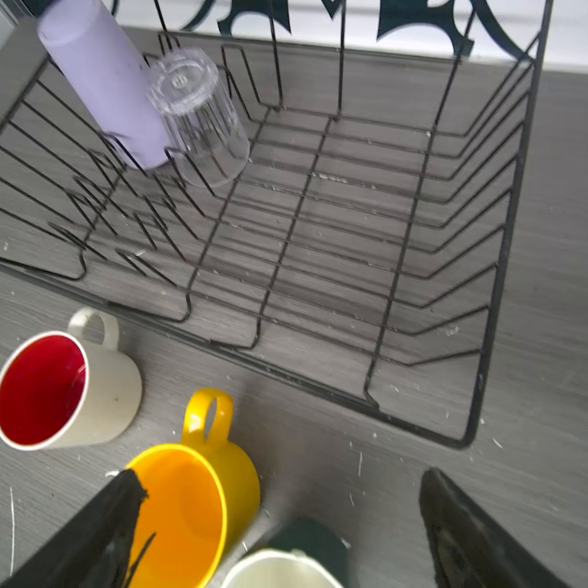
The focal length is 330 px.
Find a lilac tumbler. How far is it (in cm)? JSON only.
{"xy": [88, 45], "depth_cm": 27.2}
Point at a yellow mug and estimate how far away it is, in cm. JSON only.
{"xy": [200, 480], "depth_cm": 28.2}
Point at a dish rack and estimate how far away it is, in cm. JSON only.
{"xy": [327, 270], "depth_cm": 33.1}
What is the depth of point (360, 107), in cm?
39.2
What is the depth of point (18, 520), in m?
0.31
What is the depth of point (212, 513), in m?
0.27
